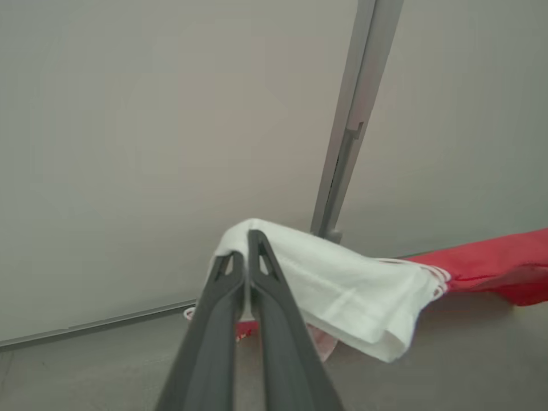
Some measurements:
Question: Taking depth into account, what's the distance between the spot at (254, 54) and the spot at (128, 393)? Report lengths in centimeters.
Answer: approximately 39.8 centimeters

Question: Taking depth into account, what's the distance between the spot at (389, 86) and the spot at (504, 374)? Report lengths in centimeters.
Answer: approximately 39.3 centimeters

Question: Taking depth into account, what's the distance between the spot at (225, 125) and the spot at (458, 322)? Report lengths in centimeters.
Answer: approximately 38.9 centimeters

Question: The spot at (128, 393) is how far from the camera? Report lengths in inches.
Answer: approximately 10.6 inches

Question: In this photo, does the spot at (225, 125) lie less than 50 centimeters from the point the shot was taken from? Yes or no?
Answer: yes

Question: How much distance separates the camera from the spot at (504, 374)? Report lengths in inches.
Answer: approximately 12.2 inches

